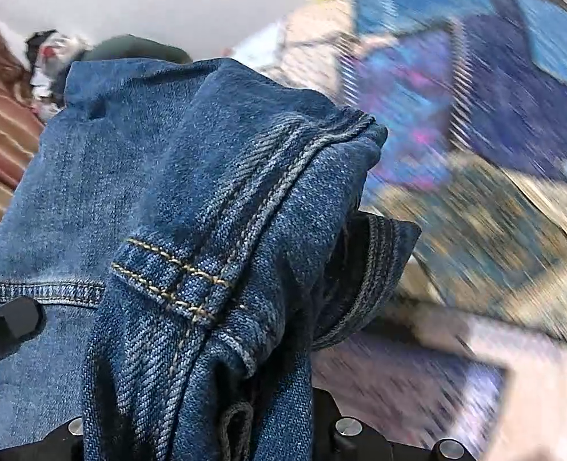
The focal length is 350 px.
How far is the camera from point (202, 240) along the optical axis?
0.263 ft

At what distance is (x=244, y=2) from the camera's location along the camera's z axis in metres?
1.226

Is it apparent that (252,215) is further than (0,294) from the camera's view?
No

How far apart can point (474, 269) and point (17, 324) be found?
0.972ft

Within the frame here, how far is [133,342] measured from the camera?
0.230 feet

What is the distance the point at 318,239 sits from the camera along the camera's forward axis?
0.293 feet

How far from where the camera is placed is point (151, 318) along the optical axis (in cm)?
7.2

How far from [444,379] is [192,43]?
1.653 metres

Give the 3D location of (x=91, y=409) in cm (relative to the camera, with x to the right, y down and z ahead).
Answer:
(-4.0, 3.8, 6.0)

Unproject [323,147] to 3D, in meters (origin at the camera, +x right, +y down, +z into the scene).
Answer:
(0.012, -0.023, 0.099)

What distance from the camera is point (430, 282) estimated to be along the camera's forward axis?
25.5 cm

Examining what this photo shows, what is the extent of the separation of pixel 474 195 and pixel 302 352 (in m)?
0.273

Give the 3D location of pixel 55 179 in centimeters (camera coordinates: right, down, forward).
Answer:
(-11.5, -3.0, 15.3)

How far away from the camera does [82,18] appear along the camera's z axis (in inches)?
53.22

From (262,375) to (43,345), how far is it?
0.359 ft

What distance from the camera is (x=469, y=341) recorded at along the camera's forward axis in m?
0.215

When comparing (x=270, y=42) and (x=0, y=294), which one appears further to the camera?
(x=270, y=42)

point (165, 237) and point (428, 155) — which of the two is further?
point (428, 155)

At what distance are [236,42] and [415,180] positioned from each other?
1371mm

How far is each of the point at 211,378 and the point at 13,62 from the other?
2264 millimetres

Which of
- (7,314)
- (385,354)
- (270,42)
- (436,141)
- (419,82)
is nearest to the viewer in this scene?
(7,314)

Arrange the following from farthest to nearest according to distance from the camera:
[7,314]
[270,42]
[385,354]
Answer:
[270,42] → [385,354] → [7,314]

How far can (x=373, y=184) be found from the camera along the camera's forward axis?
38.9cm
